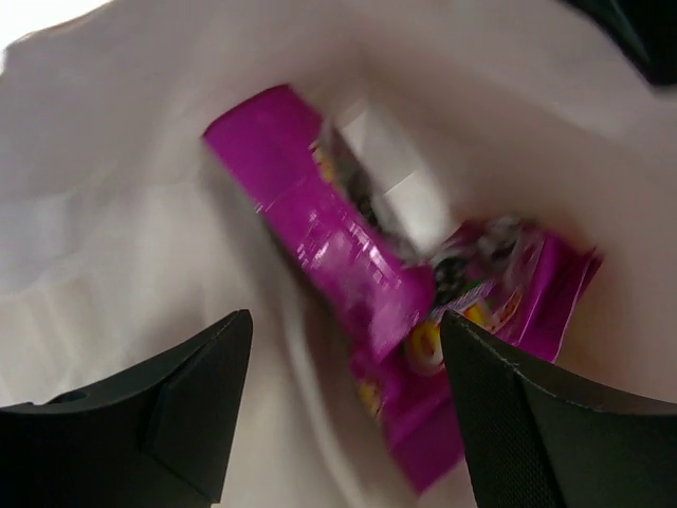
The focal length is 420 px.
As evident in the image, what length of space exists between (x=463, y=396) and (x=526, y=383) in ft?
0.133

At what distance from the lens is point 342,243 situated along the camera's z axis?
0.181 m

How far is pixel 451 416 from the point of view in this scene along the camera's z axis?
17.8 cm

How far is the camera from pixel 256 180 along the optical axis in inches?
6.88

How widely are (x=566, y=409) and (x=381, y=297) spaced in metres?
0.123

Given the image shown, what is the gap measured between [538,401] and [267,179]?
0.444 ft

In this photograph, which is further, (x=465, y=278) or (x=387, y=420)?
(x=465, y=278)

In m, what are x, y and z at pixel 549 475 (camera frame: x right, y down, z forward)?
(0.034, 0.036, 0.069)

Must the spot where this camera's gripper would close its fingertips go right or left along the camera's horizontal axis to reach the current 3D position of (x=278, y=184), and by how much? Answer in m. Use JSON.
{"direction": "left", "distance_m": 0.027}

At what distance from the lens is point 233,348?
0.127 m

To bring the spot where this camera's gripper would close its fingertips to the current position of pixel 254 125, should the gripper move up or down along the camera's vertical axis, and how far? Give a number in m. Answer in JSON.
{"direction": "up", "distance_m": 0.075}

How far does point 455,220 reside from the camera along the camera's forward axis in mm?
302

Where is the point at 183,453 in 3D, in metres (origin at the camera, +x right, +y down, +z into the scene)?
(-0.035, 0.042, 0.089)

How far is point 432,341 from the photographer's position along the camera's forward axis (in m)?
0.204

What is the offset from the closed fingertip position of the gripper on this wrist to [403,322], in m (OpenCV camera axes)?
(0.027, 0.010, 0.037)

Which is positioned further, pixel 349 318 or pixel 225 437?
pixel 349 318

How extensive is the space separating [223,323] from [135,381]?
0.045 m

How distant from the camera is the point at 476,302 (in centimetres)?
22.9

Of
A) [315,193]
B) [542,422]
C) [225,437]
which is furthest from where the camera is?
[315,193]

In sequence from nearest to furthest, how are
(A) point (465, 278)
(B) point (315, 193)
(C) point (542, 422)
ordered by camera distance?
1. (C) point (542, 422)
2. (B) point (315, 193)
3. (A) point (465, 278)

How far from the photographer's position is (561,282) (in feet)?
0.623

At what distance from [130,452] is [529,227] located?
0.216 metres

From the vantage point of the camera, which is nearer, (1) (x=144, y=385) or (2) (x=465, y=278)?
(1) (x=144, y=385)

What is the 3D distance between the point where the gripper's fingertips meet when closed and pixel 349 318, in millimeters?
41

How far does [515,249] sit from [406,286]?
86mm

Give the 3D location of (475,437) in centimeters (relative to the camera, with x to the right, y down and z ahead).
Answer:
(3.4, 4.6, 10.8)

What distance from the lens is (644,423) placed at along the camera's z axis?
0.047 meters
